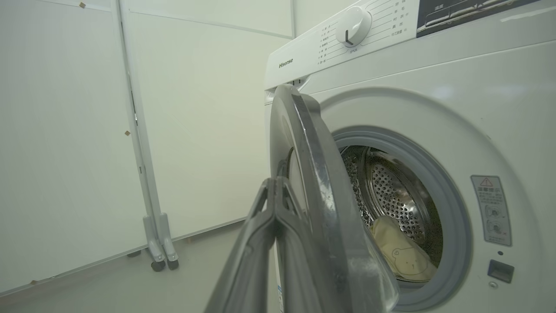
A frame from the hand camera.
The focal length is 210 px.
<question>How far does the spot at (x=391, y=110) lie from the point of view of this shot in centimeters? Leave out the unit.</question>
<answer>28.9</answer>
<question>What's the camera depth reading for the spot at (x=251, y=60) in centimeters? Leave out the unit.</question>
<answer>132.5</answer>
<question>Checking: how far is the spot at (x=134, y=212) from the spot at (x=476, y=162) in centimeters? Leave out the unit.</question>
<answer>138.6</answer>
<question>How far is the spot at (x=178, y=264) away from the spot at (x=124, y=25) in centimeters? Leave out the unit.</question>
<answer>120.5</answer>
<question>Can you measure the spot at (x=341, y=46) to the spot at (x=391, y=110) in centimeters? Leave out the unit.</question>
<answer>12.8</answer>
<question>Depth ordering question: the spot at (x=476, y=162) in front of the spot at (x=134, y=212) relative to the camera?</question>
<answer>yep</answer>
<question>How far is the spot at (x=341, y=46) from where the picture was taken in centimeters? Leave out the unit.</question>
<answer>33.1</answer>
